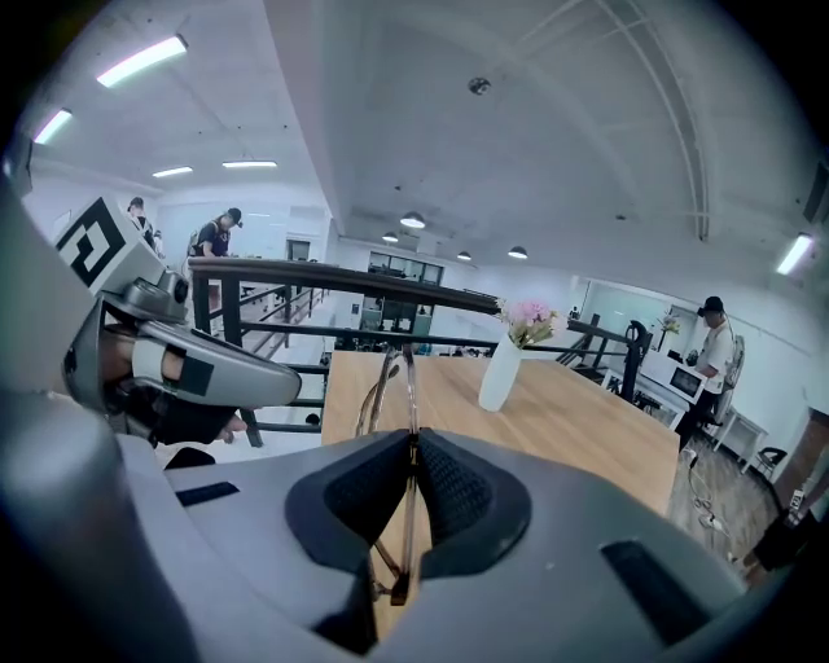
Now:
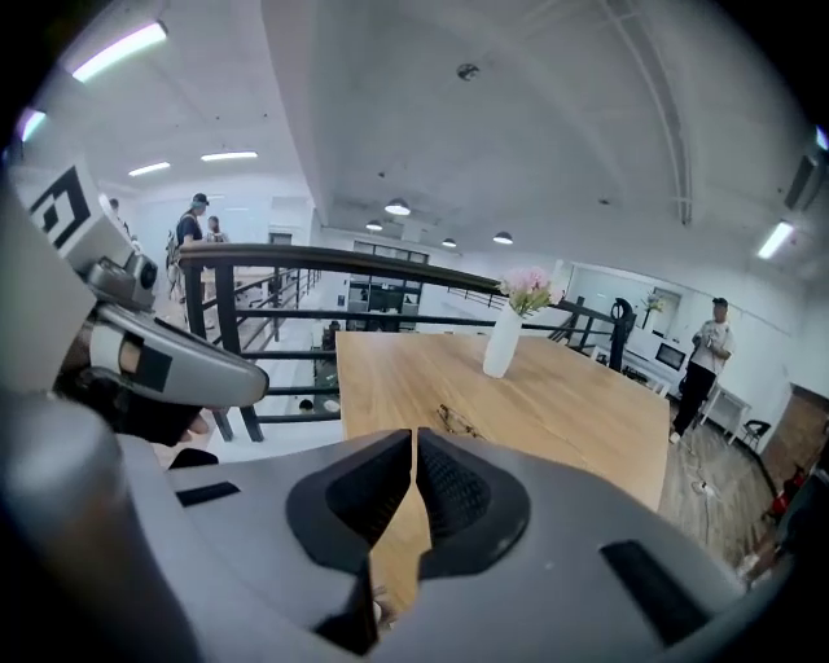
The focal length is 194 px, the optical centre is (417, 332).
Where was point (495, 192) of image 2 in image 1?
[510, 206]
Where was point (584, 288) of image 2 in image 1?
[600, 305]
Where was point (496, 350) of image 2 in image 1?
[493, 381]
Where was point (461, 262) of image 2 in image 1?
[476, 276]
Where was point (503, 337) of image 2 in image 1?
[501, 368]
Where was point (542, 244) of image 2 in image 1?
[557, 259]
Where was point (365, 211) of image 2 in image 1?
[382, 223]
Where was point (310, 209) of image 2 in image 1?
[327, 219]
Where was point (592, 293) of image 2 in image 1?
[608, 310]
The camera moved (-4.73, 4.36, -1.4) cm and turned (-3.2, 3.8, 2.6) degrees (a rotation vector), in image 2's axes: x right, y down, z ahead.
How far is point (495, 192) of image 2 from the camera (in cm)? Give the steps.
Match in image 1: (510, 206)
Lens distortion: too large to triangulate
Estimated depth ~ 369.6 cm
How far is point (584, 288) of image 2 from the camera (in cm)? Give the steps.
Match in image 1: (600, 305)
Lens distortion: too large to triangulate
Estimated depth ~ 389.8 cm
